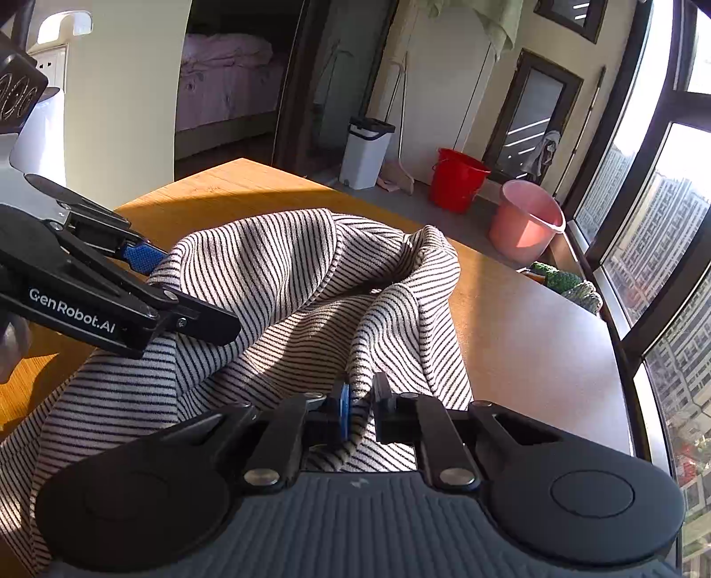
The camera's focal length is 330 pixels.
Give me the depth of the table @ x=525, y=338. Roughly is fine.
12 inches
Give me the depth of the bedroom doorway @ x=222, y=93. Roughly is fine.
56 inches
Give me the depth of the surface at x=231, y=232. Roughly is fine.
7 inches
